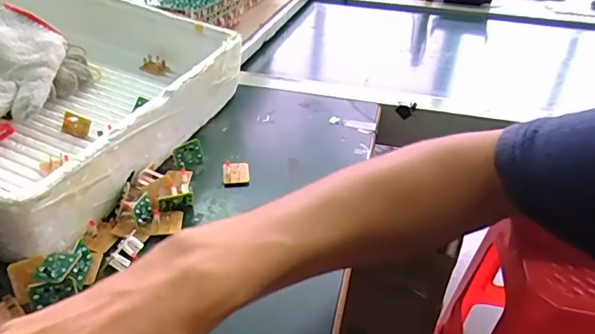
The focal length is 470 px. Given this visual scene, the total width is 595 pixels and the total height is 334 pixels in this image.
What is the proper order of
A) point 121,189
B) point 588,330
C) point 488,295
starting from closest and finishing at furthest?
point 121,189 → point 588,330 → point 488,295

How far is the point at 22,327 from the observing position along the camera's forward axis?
0.21m

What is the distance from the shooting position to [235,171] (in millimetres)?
455

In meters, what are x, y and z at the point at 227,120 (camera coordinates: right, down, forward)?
(-0.080, -0.053, 0.541)

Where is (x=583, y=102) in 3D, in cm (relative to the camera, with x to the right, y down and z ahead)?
(79.8, -18.1, 132.4)

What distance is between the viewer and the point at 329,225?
0.876ft

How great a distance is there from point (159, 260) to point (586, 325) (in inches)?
28.36

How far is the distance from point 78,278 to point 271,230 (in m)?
0.17

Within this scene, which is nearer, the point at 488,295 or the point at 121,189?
the point at 121,189

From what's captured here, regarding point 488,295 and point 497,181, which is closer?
point 497,181

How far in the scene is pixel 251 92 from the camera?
0.59m

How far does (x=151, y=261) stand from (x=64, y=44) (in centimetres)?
37.5

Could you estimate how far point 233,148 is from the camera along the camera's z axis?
51.7 centimetres

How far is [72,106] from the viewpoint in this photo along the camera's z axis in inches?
19.41

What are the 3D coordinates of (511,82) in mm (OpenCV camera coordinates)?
(587, -231, 1300)

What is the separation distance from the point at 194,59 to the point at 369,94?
0.723ft

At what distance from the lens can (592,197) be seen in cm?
26.4

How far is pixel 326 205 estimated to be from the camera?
279 millimetres

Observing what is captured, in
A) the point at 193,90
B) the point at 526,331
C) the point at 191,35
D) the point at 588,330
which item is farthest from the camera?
the point at 526,331

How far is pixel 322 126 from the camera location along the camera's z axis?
0.54 meters

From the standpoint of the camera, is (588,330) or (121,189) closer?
(121,189)

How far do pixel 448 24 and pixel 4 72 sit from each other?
791mm

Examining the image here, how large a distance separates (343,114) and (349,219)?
0.980 feet
